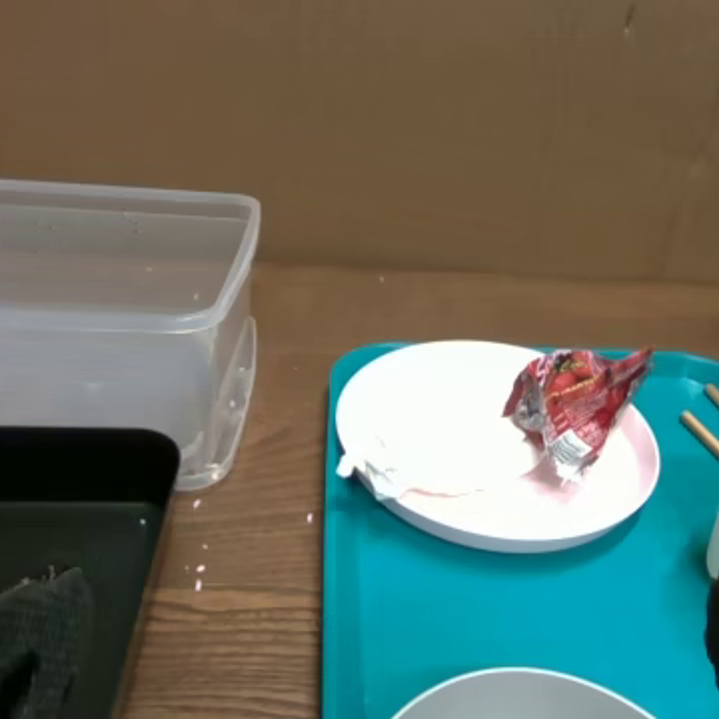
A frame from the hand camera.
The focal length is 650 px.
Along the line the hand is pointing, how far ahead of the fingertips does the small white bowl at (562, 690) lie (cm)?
7.3 cm
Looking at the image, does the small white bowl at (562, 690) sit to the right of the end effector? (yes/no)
yes
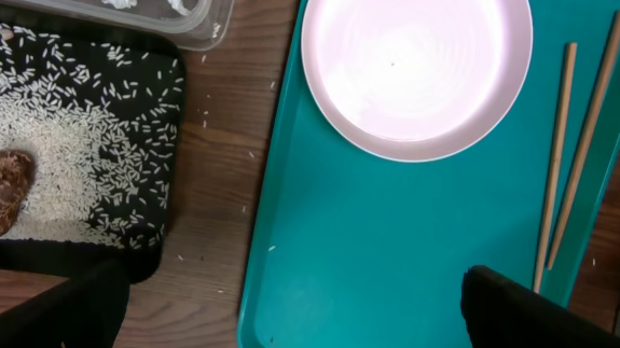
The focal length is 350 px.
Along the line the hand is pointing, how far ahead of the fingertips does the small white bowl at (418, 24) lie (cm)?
23.6 cm
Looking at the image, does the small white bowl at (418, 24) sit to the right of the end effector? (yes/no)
yes
